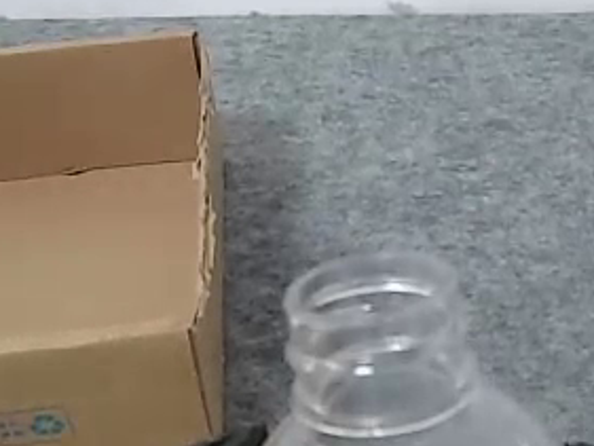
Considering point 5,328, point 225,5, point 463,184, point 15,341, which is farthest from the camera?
point 225,5

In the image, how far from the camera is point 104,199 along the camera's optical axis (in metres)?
0.361

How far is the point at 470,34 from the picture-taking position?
0.440 m

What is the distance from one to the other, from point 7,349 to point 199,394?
0.045 metres

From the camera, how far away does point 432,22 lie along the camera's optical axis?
1.487 ft

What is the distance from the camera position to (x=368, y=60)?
0.429m

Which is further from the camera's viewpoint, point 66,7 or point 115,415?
point 66,7

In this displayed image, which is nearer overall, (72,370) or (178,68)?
(72,370)

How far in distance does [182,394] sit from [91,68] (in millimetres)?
153

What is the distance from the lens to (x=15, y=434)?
0.803 ft

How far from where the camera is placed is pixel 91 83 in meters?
0.353

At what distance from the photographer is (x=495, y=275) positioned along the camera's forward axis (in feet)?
1.008

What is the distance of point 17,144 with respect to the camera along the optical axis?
36.7cm

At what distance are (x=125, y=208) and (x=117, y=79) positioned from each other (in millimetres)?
46

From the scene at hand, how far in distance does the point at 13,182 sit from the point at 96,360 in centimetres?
16.2

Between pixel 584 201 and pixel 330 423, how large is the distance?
0.244 meters

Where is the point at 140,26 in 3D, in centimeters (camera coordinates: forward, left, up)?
(47.5, 7.4, 9.4)

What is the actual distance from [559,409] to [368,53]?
21.9 cm

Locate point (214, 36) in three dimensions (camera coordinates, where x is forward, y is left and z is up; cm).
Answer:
(46.0, 3.8, 8.7)

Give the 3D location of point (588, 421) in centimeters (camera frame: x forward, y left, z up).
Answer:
(25.6, -8.1, -5.5)

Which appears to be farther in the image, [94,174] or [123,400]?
[94,174]

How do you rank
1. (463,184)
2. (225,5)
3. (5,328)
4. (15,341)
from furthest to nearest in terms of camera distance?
(225,5) → (463,184) → (5,328) → (15,341)

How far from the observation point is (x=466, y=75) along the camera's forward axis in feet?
1.350
